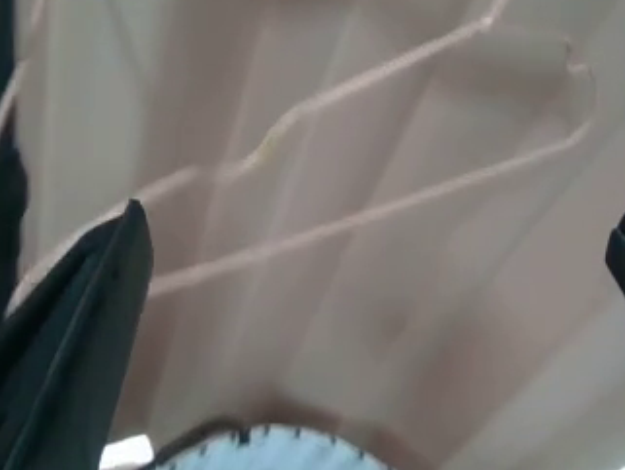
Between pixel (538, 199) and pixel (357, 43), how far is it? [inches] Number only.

10.3

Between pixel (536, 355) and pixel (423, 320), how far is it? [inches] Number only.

7.3

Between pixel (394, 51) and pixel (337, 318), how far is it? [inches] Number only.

16.2

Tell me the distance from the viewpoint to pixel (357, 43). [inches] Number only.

21.9

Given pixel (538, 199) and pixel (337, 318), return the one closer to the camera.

pixel (538, 199)

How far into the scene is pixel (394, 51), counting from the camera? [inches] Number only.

22.0

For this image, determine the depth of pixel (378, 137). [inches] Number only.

24.7

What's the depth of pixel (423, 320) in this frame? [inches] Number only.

33.5

